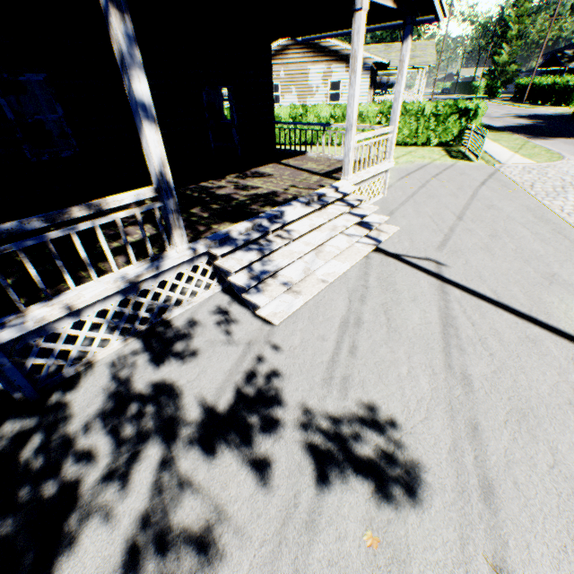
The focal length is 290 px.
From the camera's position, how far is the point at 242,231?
5152 mm

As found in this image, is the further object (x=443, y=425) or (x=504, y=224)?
(x=504, y=224)

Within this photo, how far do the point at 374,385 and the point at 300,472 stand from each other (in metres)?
1.39

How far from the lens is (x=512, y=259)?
19.7ft

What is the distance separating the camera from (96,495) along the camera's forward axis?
273 centimetres

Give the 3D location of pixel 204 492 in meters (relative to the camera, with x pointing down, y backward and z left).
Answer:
(1.95, -2.71, 0.78)

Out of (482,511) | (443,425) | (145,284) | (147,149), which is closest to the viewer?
(482,511)

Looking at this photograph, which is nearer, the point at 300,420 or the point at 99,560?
the point at 99,560

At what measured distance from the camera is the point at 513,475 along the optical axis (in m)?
2.74

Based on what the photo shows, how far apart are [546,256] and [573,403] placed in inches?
158

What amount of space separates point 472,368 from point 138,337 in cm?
482

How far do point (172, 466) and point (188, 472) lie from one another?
7.4 inches

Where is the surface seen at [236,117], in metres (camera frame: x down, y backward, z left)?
(-5.89, -9.95, 1.76)

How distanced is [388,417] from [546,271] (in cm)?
490

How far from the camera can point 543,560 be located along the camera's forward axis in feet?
7.38

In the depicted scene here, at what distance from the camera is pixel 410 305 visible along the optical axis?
4898 millimetres

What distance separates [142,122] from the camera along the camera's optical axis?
3.46m

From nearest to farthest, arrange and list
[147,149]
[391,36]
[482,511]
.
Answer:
[482,511] < [147,149] < [391,36]

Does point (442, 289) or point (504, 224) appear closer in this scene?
point (442, 289)

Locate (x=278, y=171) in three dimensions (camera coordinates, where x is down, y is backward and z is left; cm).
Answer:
(-359, -894, 27)

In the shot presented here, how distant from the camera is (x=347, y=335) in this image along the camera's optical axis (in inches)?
171

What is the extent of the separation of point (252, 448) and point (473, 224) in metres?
7.70

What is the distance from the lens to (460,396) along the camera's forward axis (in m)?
3.45
